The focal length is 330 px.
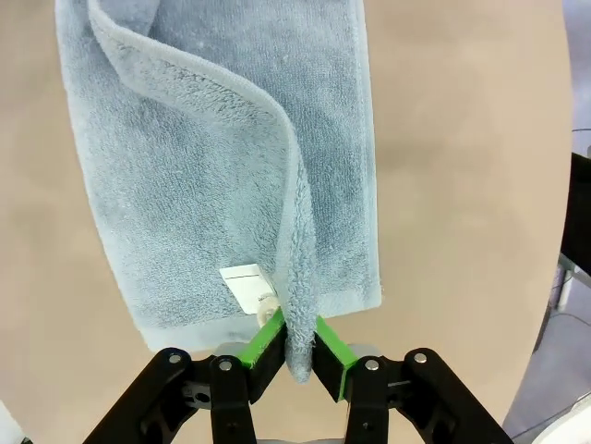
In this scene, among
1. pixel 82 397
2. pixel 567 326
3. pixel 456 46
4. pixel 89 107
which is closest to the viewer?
pixel 89 107

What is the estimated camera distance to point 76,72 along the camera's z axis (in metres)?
0.15

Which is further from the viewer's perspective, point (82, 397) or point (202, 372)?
point (82, 397)

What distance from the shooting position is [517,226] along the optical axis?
0.22 meters

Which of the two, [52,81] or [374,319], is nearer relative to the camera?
[52,81]

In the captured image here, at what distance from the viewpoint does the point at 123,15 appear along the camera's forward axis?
0.464 feet

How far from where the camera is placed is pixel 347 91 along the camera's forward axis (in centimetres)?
17.9

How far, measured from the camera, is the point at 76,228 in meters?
0.19

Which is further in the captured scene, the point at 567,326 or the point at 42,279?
the point at 567,326

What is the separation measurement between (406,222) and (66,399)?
1.094 ft

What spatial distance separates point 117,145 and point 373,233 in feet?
0.53

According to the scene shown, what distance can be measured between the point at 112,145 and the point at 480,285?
0.885 ft

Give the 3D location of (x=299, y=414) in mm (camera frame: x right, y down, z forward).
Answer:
(2, 157, 254)

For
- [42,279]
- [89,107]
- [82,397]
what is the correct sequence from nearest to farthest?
[89,107] → [42,279] → [82,397]

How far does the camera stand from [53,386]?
0.748ft

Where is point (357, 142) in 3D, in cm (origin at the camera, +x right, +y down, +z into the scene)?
(3.5, -5.0, 18.9)

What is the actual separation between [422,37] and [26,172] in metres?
0.27

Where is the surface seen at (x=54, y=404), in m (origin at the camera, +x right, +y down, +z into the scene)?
(-0.241, 0.175, 0.236)

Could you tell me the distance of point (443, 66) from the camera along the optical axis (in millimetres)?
179

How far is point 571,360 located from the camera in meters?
1.54

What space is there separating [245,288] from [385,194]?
10.2 centimetres

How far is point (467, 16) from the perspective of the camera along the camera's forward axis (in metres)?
0.17

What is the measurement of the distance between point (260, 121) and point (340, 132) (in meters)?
0.05
